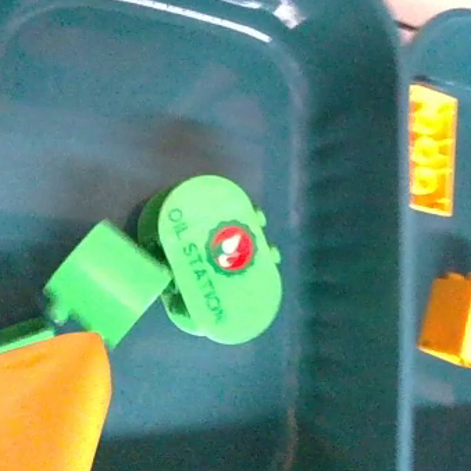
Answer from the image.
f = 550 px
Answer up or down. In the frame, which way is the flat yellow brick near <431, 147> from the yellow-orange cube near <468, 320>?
Up
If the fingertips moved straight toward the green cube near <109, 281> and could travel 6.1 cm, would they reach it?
No
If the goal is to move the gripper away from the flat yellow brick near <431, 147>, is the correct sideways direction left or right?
Left
